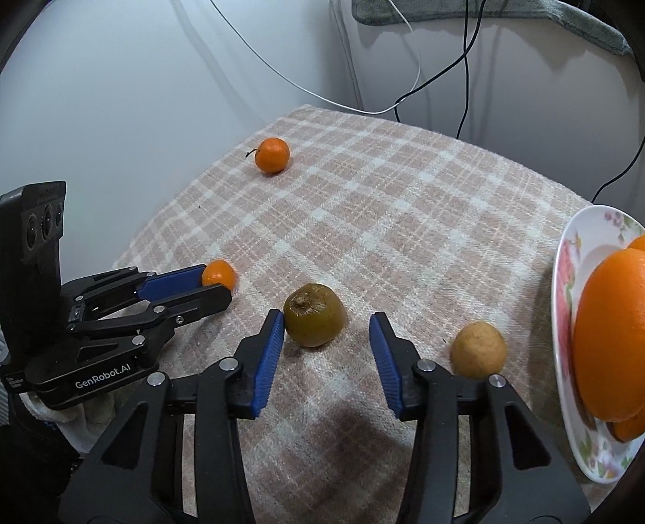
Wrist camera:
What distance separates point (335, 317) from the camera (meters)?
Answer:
0.119 meters
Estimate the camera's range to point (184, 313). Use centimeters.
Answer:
12.2 centimeters
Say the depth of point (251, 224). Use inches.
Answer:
8.0 inches
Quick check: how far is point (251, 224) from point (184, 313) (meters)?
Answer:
0.101 meters
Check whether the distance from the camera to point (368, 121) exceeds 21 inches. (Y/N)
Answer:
N
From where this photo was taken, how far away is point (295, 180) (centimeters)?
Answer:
22.5 centimeters
